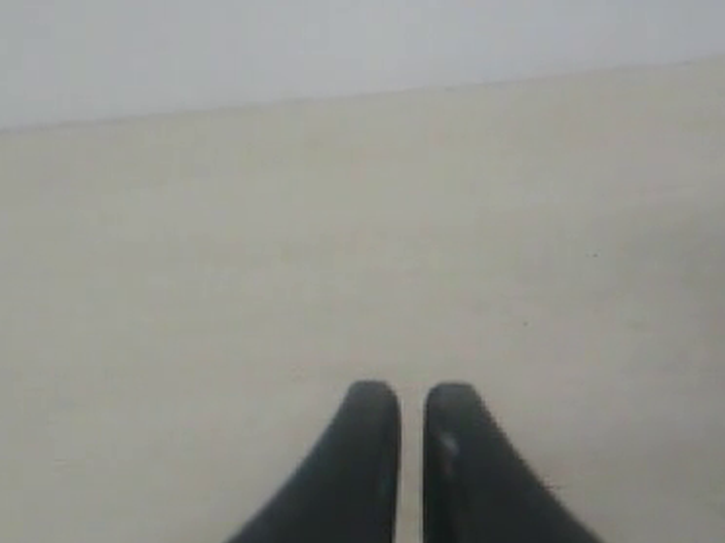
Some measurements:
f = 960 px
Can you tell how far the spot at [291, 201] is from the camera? About 56.3 centimeters.
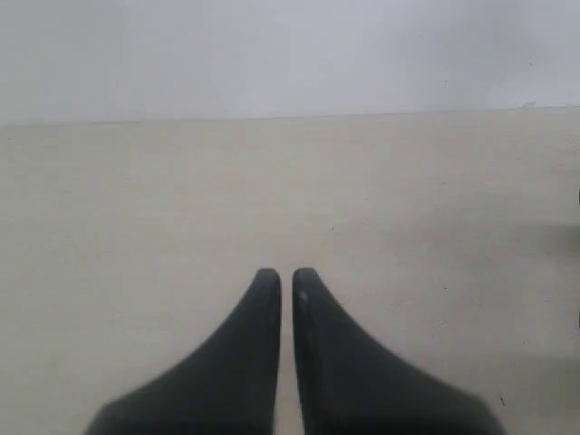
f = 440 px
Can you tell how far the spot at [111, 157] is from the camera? About 55.6 centimeters.
